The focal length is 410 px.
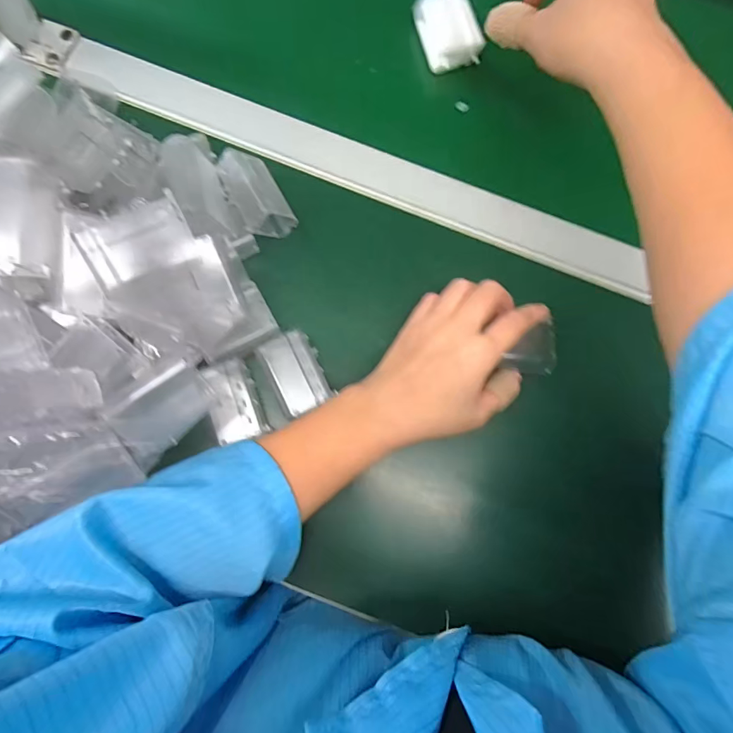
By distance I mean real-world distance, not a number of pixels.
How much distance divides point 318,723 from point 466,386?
19.5 centimetres

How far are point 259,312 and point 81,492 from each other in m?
0.15

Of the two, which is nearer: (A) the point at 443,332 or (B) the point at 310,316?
(A) the point at 443,332

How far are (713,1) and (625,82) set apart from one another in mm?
369

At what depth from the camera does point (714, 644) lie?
16.8cm

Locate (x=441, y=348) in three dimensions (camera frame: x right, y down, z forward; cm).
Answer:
(4.8, -1.0, 27.3)

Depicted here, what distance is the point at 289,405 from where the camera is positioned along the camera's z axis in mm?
282

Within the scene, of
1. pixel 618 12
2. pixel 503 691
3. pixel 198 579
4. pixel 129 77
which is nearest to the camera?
pixel 503 691

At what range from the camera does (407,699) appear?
18.8 cm

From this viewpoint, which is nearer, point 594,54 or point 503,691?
point 503,691

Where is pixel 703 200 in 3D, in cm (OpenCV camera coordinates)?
(16.1, -7.8, 21.6)

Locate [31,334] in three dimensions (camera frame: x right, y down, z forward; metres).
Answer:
(-0.175, -0.016, 0.203)

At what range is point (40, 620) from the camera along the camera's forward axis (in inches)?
6.15

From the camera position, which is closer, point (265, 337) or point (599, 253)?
point (265, 337)

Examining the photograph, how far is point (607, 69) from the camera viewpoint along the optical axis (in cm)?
25.2

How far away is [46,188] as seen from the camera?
0.21m

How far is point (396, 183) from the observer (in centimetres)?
34.4

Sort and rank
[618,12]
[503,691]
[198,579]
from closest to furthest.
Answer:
[503,691], [198,579], [618,12]

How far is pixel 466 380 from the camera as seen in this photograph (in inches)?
10.42

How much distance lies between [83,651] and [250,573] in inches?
3.53

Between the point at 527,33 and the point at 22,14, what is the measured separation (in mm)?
380

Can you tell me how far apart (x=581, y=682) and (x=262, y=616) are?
0.17 m

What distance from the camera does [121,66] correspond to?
338 millimetres
